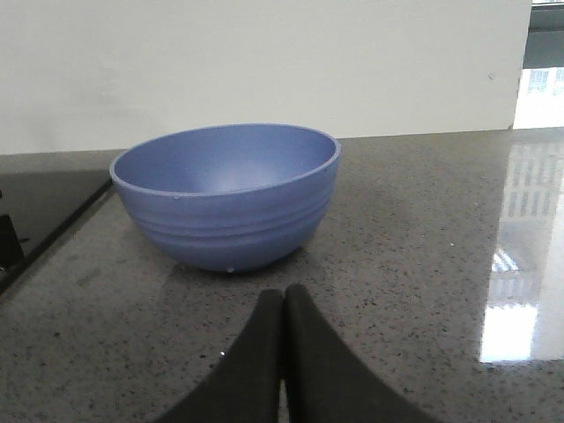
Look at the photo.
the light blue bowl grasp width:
12cm
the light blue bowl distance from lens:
22cm
